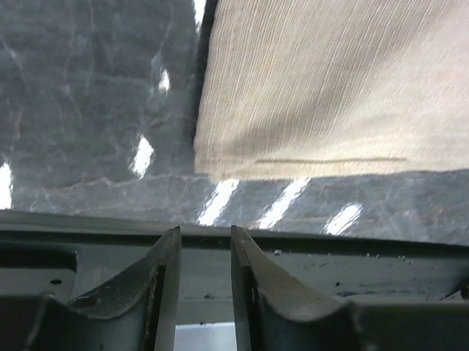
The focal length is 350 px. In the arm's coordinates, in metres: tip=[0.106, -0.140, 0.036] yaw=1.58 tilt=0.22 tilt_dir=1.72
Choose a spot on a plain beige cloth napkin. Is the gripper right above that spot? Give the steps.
Plain beige cloth napkin: pixel (339, 76)
Spot straight below the gripper: (191, 183)
Error right in the picture ≈ 0.061 m
Error up in the picture ≈ 0.051 m
Picture right, in the arm's axes = (cos(yaw), sin(yaw)) = (cos(1.58), sin(1.58)) = (-0.009, 1.000)
Picture up, in the arm's axes = (-sin(yaw), cos(yaw)) = (-1.000, -0.009)
Move = error right × picture right + error up × picture up = 0.061 × (-0.009, 1.000) + 0.051 × (-1.000, -0.009) = (-0.052, 0.061) m
Goal = tip + move = (0.106, -0.140) + (-0.052, 0.061) = (0.054, -0.079) m
Length of the move = √((-0.052)² + 0.061²) = 0.080 m
Lined up (within 0.02 m)? 0.080 ≥ 0.02, so no
